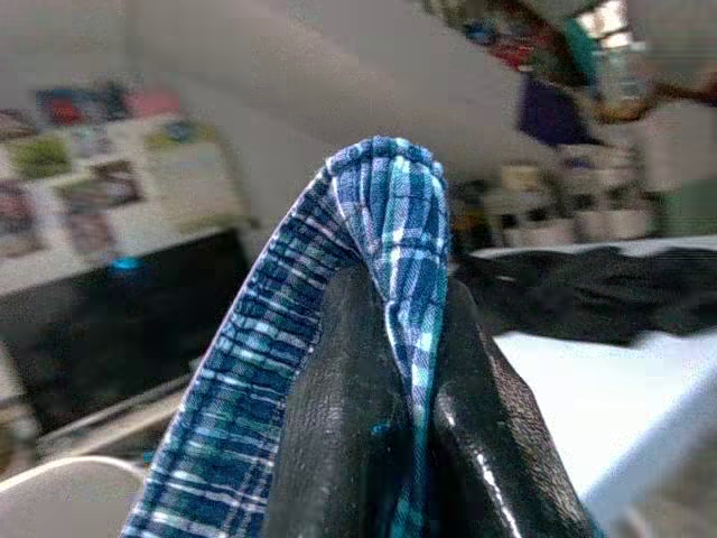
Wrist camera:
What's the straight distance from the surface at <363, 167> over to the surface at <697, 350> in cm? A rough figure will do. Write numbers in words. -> fifty-five centimetres
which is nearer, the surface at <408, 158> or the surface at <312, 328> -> the surface at <408, 158>
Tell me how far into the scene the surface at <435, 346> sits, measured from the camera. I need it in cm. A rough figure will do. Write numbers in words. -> six centimetres
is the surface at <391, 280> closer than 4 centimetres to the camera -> no
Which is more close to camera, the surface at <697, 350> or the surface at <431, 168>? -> the surface at <431, 168>
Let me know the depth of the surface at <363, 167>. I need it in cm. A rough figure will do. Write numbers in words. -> nine centimetres
